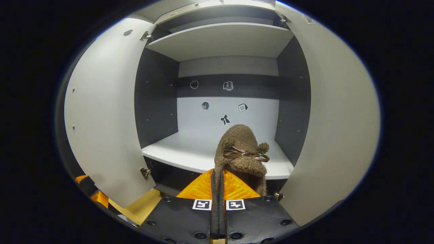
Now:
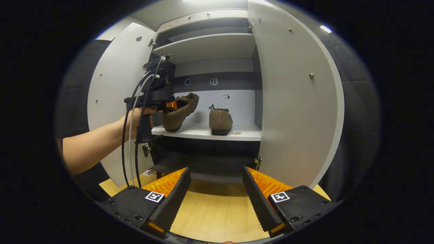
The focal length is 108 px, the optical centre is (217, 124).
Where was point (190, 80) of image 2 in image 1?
[197, 83]
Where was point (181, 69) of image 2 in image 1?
[186, 67]
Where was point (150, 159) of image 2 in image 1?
[151, 180]
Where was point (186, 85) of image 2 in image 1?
[192, 88]
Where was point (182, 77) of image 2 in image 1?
[187, 77]
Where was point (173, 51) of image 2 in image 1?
[174, 44]
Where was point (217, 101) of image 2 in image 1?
[232, 111]
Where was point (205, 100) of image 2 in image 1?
[216, 109]
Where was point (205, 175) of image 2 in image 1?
hidden
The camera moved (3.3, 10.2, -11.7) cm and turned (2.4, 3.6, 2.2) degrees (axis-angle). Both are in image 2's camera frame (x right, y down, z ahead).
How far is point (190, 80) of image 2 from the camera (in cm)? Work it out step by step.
Match in image 1: (197, 83)
Lens distortion: too large to triangulate
Depth by eye ≈ 59.2 cm
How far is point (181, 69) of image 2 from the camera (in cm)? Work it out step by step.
Match in image 1: (186, 67)
Lens distortion: too large to triangulate
Depth by eye ≈ 58.4 cm
